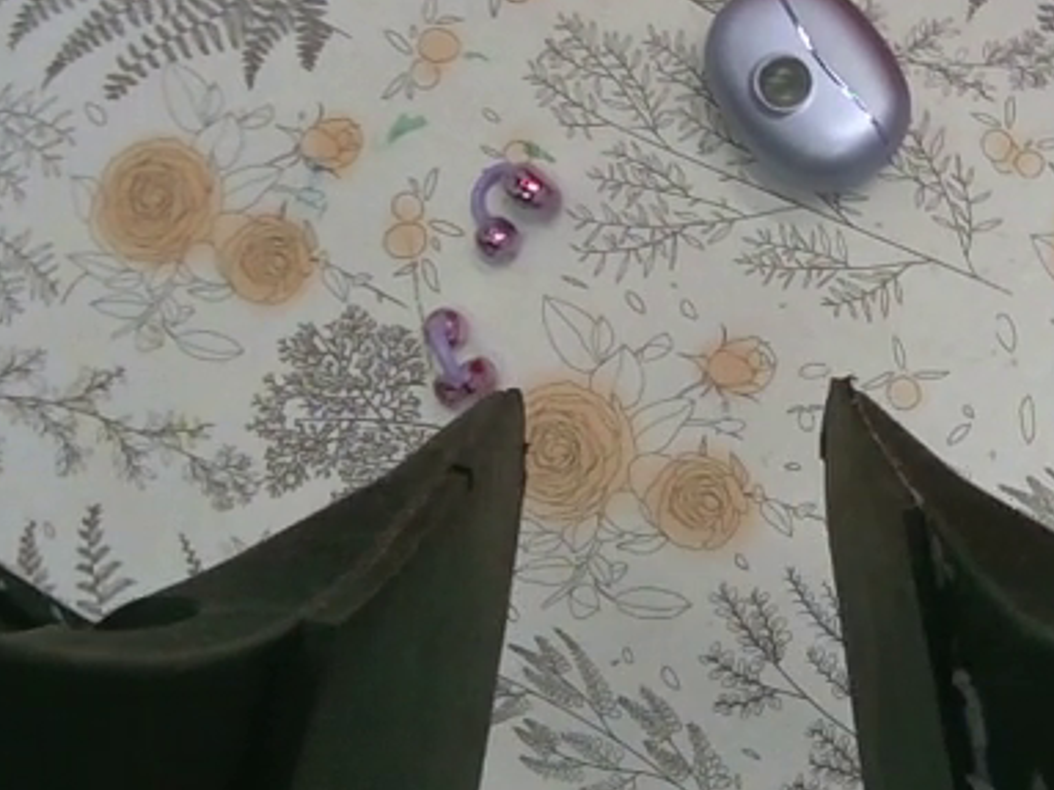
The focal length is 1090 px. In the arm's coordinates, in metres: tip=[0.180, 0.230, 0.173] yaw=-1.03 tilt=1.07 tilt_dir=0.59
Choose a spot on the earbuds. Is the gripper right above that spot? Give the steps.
Earbuds: at (510, 202)
Spot straight below the gripper: (733, 458)
Gap right in the image ≈ -0.066 m
Gap up in the image ≈ 0.075 m
Image right, in the arm's axes = (cos(yaw), sin(yaw)) = (cos(-1.03), sin(-1.03)) = (0.515, -0.857)
Image up, in the arm's axes = (-sin(yaw), cos(yaw)) = (0.857, 0.515)
Move = gap right · image right + gap up · image up = -0.066 · (0.515, -0.857) + 0.075 · (0.857, 0.515) = (0.030, 0.095) m
Goal = tip + move = (0.180, 0.230) + (0.030, 0.095) = (0.210, 0.325) m
Length of the move = √(0.030² + 0.095²) = 0.100 m
Lined up (within 0.02 m)? 0.100 ≥ 0.02, so no
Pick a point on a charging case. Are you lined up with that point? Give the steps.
Charging case: at (807, 75)
Spot straight below the gripper: (733, 458)
Gap right in the image ≈ 0.022 m
Gap up in the image ≈ 0.101 m
Image right, in the arm's axes = (cos(yaw), sin(yaw)) = (cos(-1.03), sin(-1.03)) = (0.515, -0.857)
Image up, in the arm's axes = (-sin(yaw), cos(yaw)) = (0.857, 0.515)
Move = gap right · image right + gap up · image up = 0.022 · (0.515, -0.857) + 0.101 · (0.857, 0.515) = (0.098, 0.033) m
Goal = tip + move = (0.180, 0.230) + (0.098, 0.033) = (0.278, 0.263) m
Length of the move = √(0.098² + 0.033²) = 0.103 m
Lined up (within 0.02 m)? 0.103 ≥ 0.02, so no
